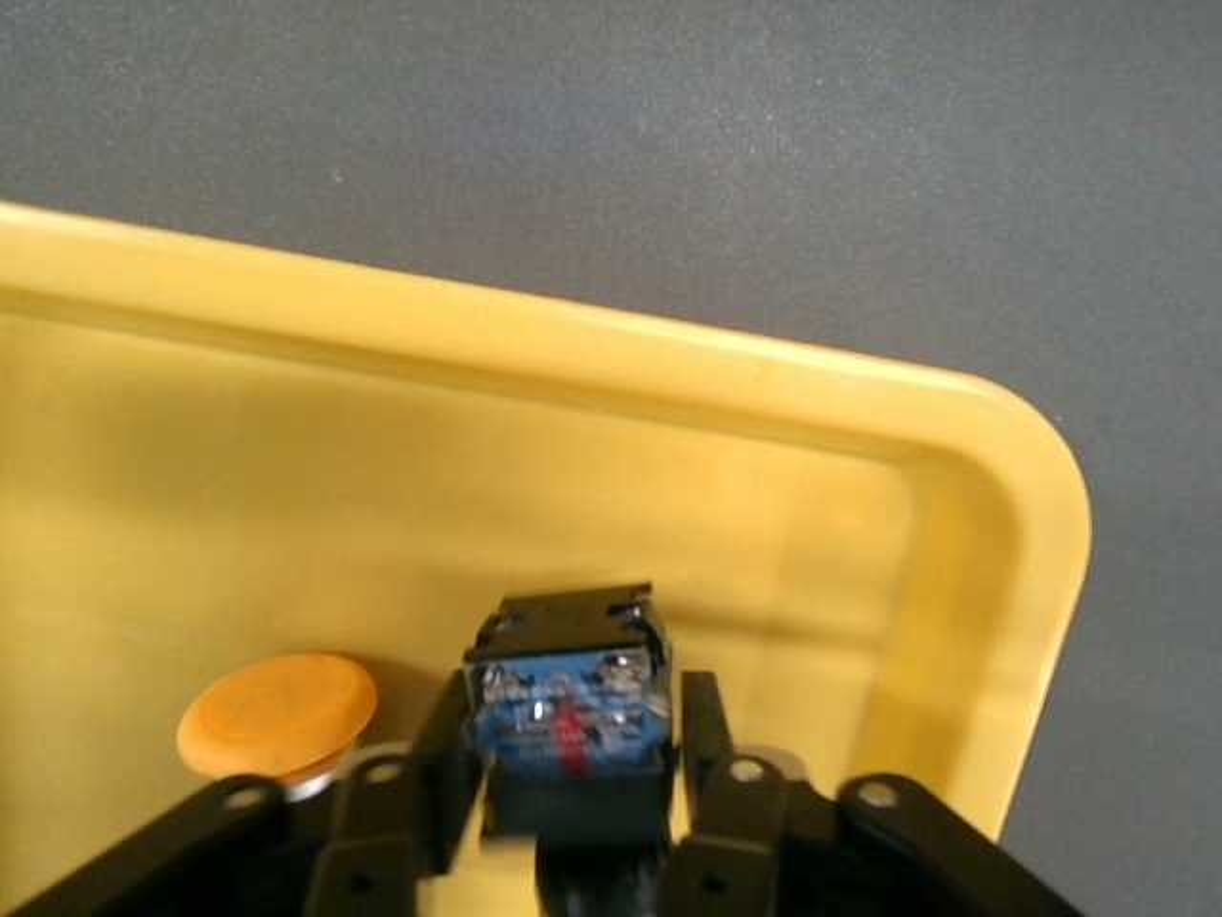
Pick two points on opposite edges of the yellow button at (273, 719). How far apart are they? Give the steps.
Physical size: about 3.7 cm
Endpoints: (182, 719), (369, 719)
Size in the image = 369 - 182 = 187 px
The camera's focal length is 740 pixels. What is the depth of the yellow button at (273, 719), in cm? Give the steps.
Depth = focal length * physical size / size in the image = 740 * 3.7 / 187 = 14.6 cm
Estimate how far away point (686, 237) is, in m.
0.163
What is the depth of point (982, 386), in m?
0.146
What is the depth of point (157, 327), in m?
0.155
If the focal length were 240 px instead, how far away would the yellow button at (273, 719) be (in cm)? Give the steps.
Depth = focal length * physical size / size in the image = 240 * 3.7 / 187 = 4.7 cm
